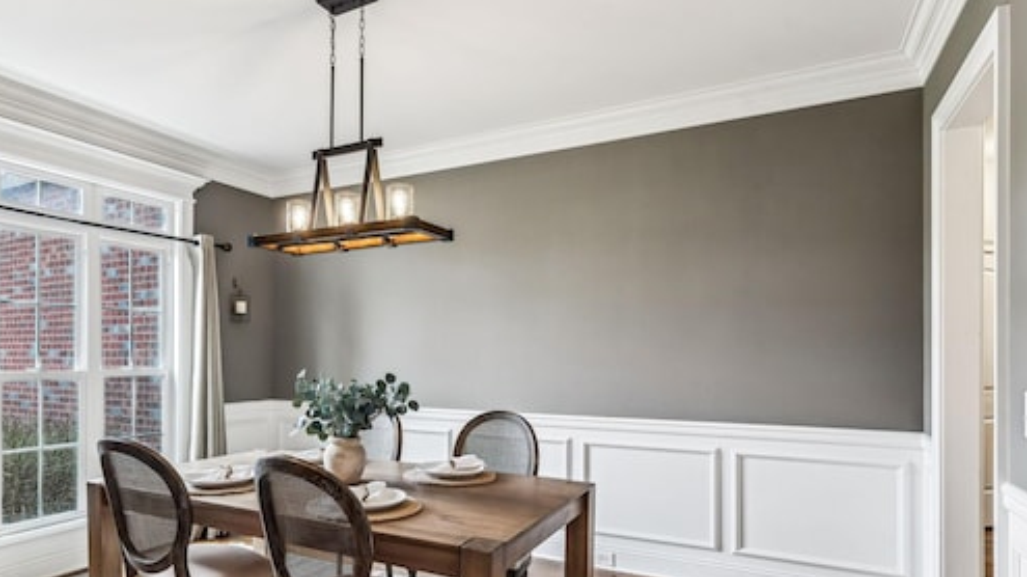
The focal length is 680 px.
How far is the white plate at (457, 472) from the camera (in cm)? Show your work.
Opposite edges: (422, 469), (485, 469)
True size ≈ 26.2 cm
Size in the image = 485 - 422 = 63 px
Depth = focal length * true size / size in the image = 680 * 26.2 / 63 = 282.8 cm
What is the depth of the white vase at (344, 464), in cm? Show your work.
Opposite edges: (347, 437), (347, 485)
True size ≈ 18.7 cm
Size in the image = 485 - 437 = 48 px
Depth = focal length * true size / size in the image = 680 * 18.7 / 48 = 264.9 cm
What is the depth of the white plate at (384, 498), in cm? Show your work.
Opposite edges: (362, 505), (409, 496)
True size ≈ 16.1 cm
Size in the image = sqrt((409 - 362)^2 + (505 - 496)^2) = 48 px
Depth = focal length * true size / size in the image = 680 * 16.1 / 48 = 228.1 cm
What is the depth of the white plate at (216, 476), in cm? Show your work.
Opposite edges: (186, 480), (254, 475)
True size ≈ 26.4 cm
Size in the image = sqrt((254 - 186)^2 + (480 - 475)^2) = 68 px
Depth = focal length * true size / size in the image = 680 * 26.4 / 68 = 264.0 cm
